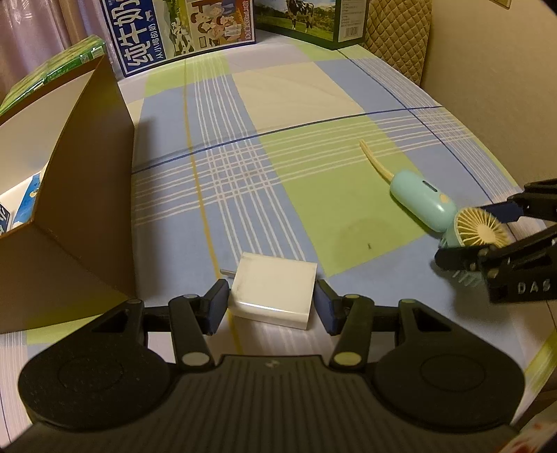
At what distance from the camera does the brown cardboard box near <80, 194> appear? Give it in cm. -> 12.9
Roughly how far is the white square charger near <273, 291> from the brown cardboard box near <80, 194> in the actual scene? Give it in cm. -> 13.5
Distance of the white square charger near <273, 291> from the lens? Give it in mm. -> 149
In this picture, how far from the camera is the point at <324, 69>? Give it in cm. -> 37.5
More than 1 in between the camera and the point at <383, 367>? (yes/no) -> Yes.
